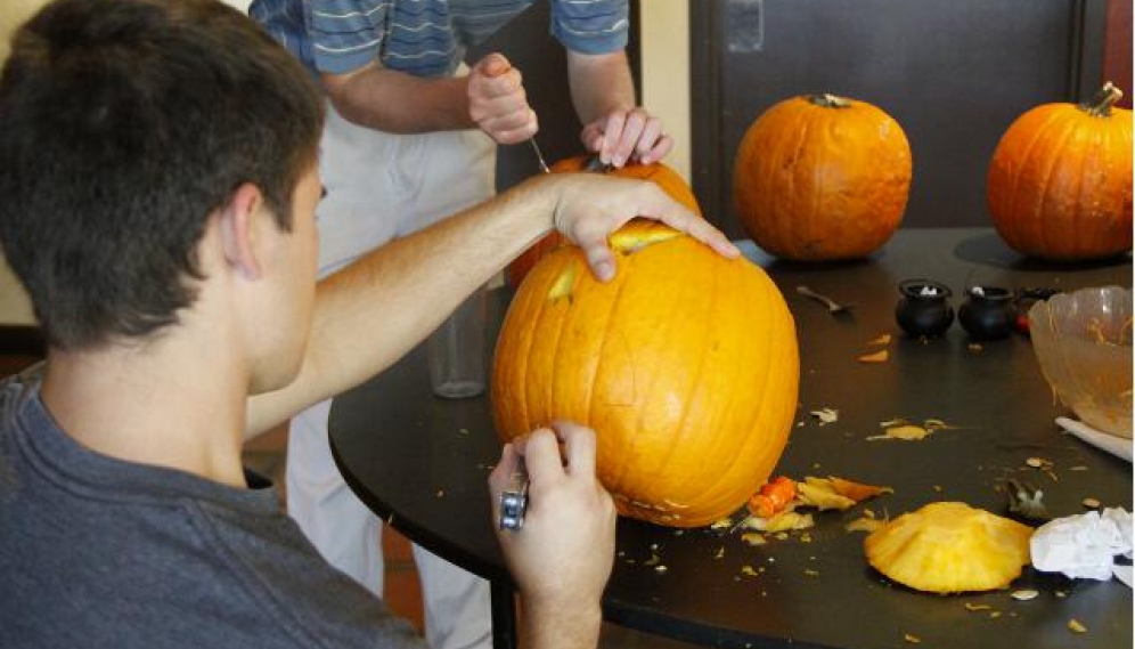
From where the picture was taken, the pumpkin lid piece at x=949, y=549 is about 182 cm away.
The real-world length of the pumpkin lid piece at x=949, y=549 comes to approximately 14 cm.
